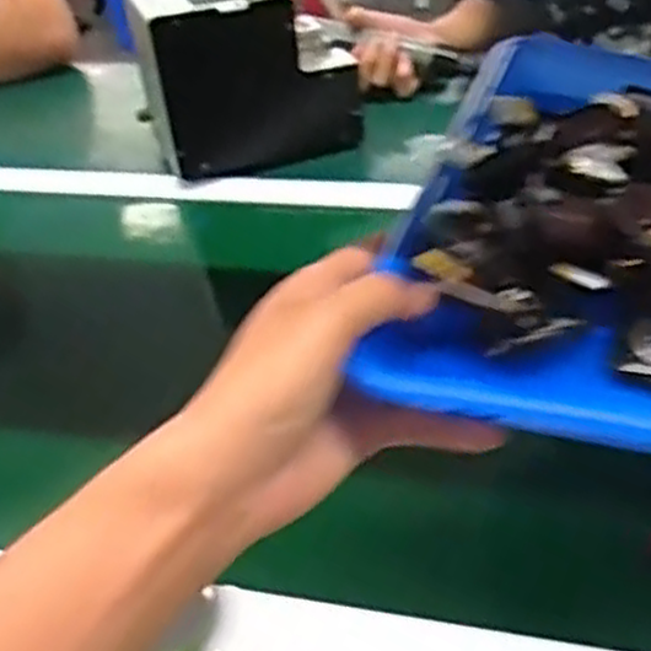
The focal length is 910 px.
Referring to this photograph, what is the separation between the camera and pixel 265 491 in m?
0.317

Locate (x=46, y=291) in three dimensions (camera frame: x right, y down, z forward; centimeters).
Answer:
(-51.0, -5.8, 171.9)

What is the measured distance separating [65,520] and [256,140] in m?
0.598

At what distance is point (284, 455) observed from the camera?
31.7cm

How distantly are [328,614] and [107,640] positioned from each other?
0.171m

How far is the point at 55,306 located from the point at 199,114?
3.458ft

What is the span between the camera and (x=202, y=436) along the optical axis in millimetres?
304

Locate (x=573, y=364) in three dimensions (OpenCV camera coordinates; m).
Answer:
(0.096, 0.015, 0.348)

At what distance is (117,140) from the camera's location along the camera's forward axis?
1.276 metres

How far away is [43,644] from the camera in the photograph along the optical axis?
0.910ft

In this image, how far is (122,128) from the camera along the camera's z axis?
128.0 cm

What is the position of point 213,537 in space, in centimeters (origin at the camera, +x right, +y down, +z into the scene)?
(-3.8, 7.2, 30.8)

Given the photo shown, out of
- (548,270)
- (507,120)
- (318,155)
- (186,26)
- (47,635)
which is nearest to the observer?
(47,635)

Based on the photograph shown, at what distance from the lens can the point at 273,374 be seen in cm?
31.4

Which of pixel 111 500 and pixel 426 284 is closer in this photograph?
pixel 111 500

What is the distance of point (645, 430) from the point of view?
33.6 cm

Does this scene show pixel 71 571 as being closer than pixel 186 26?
Yes

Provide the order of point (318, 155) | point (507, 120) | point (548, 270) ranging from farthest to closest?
point (318, 155), point (507, 120), point (548, 270)

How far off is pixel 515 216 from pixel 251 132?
480 millimetres

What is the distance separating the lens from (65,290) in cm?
179.6

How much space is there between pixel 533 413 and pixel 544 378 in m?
0.014

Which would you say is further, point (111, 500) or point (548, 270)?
point (548, 270)

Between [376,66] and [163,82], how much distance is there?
0.822 feet
